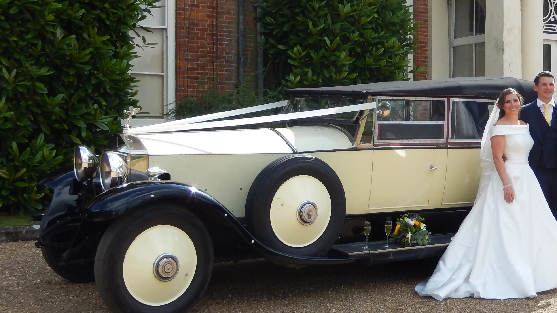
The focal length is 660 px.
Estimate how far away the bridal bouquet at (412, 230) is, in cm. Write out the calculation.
Edge pixels: (390, 235), (430, 235)
Actual size ≈ 31.8 cm
Size in the image = 430 − 390 = 40 px
Depth = focal length × actual size ÷ size in the image = 660 × 31.8 ÷ 40 = 524.7 cm
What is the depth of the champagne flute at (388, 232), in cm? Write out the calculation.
Edge pixels: (388, 217), (388, 247)
Actual size ≈ 24.1 cm
Size in the image = 247 − 217 = 30 px
Depth = focal length × actual size ÷ size in the image = 660 × 24.1 ÷ 30 = 530.2 cm
